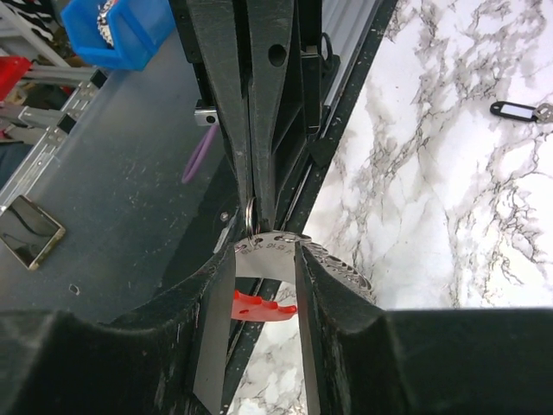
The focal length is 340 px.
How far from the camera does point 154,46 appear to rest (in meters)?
0.667

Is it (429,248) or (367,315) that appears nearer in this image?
(367,315)

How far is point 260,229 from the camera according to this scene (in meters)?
0.158

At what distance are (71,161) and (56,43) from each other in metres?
1.473

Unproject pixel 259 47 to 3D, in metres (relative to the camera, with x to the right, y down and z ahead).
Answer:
(-0.009, -0.072, 0.150)

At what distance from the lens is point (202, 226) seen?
0.448 metres

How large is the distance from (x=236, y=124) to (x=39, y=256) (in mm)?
519

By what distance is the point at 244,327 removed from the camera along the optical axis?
0.374 meters

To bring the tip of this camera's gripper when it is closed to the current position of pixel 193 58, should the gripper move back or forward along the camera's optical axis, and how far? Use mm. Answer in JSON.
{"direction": "forward", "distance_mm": 27}

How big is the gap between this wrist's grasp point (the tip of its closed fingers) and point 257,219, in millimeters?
18

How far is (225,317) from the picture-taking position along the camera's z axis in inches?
4.50

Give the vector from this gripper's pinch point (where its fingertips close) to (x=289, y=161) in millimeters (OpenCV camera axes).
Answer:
(12, -47, 44)

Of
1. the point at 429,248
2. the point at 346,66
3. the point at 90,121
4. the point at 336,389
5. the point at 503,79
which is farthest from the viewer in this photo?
the point at 90,121

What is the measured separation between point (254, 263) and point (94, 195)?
0.484 metres

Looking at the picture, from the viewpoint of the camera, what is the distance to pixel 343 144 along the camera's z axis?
0.433 meters

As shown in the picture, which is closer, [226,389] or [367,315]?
[367,315]

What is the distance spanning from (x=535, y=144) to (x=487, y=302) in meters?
0.178

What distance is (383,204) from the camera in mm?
379

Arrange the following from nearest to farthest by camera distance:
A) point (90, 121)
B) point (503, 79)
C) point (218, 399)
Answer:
1. point (218, 399)
2. point (503, 79)
3. point (90, 121)

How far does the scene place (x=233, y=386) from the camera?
34.7cm

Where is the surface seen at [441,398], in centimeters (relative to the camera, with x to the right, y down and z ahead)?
(1.4, 1.6, 2.9)

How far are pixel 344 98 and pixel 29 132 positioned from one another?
753mm

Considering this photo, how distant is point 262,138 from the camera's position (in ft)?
0.505

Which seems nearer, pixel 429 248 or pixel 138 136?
pixel 429 248

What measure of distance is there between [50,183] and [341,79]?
539 mm

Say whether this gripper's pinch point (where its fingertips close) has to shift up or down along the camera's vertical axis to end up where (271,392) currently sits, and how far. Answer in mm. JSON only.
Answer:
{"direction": "down", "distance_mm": 161}

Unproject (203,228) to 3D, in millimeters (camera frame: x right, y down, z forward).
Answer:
(-99, 25, 446)
